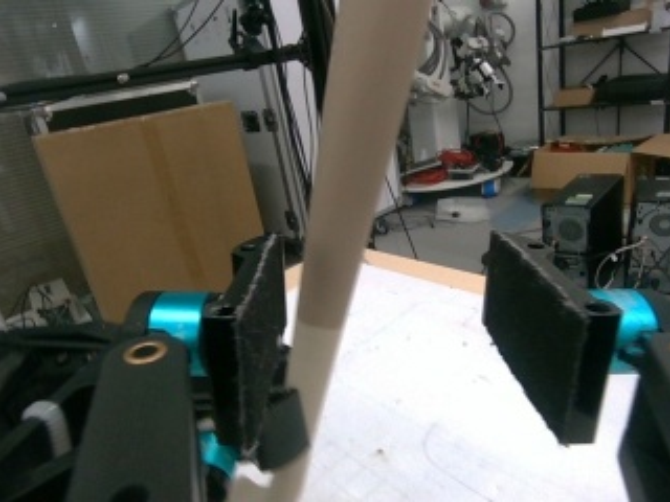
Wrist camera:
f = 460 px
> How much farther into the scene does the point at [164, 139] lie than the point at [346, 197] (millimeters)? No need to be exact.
1693
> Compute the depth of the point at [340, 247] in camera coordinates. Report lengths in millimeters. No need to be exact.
108
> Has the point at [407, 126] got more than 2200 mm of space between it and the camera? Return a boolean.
true
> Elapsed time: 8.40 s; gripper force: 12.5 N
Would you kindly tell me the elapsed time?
The elapsed time is 8.40 s.
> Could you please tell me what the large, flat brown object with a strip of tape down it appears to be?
A piece of cardboard
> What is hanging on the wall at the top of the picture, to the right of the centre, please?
There is a bicycle hanging there, partly hidden by other equipment.
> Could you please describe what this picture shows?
A robot gripper with two black jaws is open above a white work surface, with a long beige pole-like object in front and a cluttered workshop or lab behind.
